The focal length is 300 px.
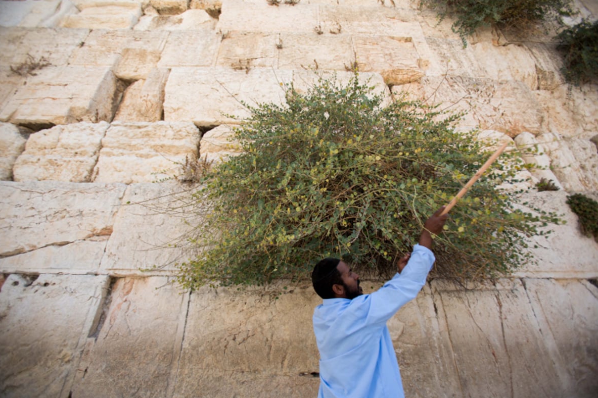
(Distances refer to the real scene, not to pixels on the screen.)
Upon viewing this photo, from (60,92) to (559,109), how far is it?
5826 mm

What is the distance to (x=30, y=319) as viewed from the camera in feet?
7.45

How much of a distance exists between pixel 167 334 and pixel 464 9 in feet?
16.4

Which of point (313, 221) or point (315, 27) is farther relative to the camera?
point (315, 27)

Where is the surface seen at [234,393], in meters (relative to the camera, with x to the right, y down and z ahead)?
(-0.44, 1.31, 2.05)

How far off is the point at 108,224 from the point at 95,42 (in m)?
2.77

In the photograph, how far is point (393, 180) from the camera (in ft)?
5.86

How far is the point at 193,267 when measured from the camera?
2.12 metres

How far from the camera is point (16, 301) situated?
2.33 metres

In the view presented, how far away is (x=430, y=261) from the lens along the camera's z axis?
1389 mm

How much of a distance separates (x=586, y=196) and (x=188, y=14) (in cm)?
536

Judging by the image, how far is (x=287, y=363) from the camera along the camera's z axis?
84.1 inches

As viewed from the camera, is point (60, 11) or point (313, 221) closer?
point (313, 221)

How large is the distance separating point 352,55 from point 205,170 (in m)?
2.44

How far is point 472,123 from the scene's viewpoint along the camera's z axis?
3.33 metres

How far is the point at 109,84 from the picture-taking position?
3635 millimetres

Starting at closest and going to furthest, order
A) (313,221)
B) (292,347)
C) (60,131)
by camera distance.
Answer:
(313,221) → (292,347) → (60,131)

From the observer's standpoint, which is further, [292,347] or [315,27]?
[315,27]

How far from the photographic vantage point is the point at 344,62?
12.3 ft

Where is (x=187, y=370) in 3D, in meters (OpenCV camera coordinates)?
(-0.78, 1.20, 2.12)

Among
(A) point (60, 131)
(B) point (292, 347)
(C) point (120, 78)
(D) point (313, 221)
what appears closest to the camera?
(D) point (313, 221)

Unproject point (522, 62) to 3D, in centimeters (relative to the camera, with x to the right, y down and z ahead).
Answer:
(288, -176, 388)

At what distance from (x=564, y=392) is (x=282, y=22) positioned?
4.81m
